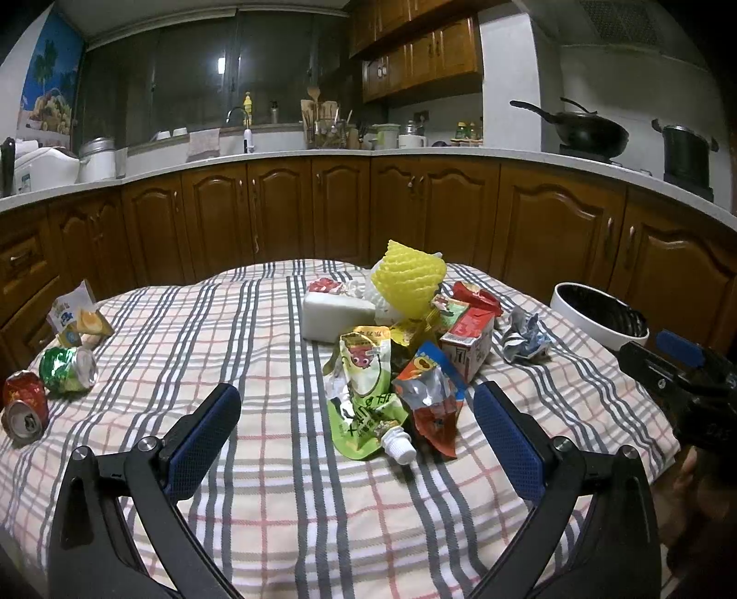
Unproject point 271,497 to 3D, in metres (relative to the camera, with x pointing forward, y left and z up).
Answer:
(0.155, 0.057, -0.132)

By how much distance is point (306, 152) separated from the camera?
134.8 centimetres

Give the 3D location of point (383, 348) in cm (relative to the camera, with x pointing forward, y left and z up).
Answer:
(25.1, -2.5, -4.0)

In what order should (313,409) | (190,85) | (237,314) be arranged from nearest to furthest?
(313,409), (237,314), (190,85)

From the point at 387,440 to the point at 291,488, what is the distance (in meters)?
0.076

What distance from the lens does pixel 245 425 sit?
0.693ft

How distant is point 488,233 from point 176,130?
6.647ft

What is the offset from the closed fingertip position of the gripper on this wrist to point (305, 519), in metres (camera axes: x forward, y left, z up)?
(0.011, 0.031, -0.103)

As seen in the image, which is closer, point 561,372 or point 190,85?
point 561,372

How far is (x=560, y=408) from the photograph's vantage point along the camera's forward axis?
0.691 ft

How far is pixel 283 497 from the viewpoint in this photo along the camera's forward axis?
0.511 feet

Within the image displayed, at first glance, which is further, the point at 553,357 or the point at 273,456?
the point at 553,357

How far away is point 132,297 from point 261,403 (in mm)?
386

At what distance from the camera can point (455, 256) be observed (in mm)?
1106

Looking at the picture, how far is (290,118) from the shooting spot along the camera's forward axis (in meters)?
1.747

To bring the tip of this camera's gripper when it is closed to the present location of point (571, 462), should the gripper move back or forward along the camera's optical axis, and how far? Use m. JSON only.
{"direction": "back", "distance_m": 0.079}

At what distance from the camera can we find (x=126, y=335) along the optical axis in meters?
0.321

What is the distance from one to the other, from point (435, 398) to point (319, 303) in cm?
16.3

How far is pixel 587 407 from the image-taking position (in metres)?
0.204

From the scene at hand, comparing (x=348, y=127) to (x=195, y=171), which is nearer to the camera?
(x=195, y=171)

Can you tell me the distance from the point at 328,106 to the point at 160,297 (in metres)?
1.819

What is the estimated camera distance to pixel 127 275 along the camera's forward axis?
107.6 centimetres

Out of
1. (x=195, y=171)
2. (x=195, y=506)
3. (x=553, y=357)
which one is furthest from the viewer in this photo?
(x=195, y=171)

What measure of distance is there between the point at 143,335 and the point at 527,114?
1.428 m

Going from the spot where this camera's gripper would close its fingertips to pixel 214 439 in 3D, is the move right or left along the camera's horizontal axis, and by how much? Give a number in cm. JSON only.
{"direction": "left", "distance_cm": 4.7}

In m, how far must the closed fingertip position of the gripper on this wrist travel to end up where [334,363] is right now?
0.154

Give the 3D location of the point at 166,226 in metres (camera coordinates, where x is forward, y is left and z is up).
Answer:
(1.183, 0.950, 0.391)
